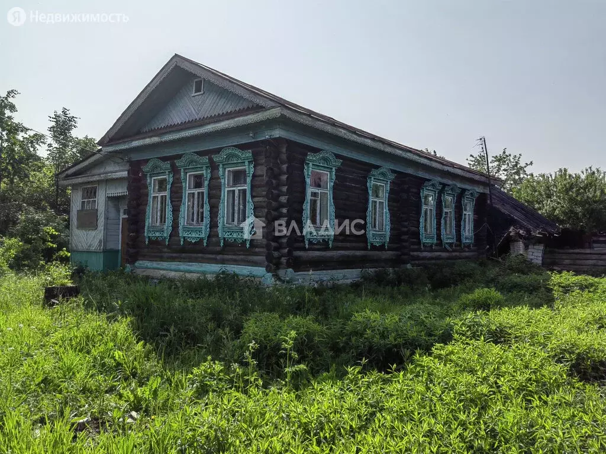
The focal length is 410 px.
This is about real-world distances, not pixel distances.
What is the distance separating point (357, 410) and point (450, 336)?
2280 millimetres

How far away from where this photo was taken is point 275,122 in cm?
842

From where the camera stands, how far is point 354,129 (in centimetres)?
1012

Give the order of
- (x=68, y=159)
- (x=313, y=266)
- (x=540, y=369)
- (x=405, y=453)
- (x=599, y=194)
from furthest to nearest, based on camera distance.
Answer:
1. (x=68, y=159)
2. (x=599, y=194)
3. (x=313, y=266)
4. (x=540, y=369)
5. (x=405, y=453)

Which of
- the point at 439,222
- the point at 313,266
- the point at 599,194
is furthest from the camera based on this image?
the point at 599,194

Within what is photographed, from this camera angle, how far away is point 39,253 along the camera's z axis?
1448cm

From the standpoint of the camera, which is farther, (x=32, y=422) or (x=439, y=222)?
(x=439, y=222)

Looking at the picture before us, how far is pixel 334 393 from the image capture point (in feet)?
11.6

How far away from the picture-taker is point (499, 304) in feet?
23.4

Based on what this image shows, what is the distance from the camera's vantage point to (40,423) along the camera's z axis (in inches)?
132

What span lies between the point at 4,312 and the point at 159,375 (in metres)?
3.96

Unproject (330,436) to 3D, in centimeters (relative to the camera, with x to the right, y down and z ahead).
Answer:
(20, 151, 295)

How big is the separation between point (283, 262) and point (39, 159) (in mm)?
25437

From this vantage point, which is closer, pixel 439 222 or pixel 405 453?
pixel 405 453

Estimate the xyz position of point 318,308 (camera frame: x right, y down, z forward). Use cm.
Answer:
(27, 139, 695)

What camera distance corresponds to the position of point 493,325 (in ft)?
16.7

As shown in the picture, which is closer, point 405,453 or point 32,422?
point 405,453

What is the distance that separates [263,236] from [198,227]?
2111mm

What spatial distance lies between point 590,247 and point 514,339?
17.2 m

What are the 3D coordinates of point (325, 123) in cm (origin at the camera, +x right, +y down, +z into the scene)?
(49, -221, 877)

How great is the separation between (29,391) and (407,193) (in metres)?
10.7

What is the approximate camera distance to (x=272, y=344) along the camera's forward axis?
4.68m

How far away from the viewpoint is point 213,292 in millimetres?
7789
